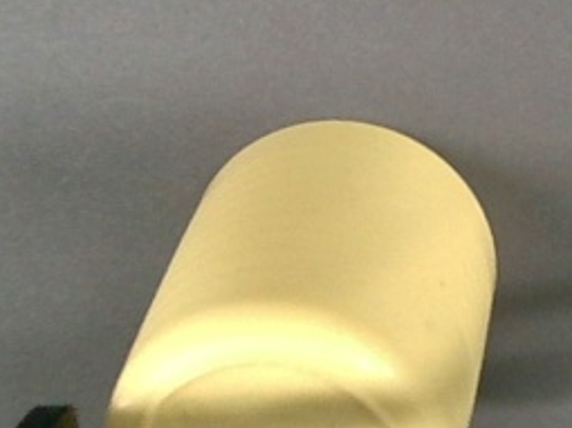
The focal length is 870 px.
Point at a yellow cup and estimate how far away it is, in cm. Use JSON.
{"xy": [290, 408], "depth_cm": 12.6}
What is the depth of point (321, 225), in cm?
15.5
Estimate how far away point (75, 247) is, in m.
0.21
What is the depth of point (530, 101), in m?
0.20
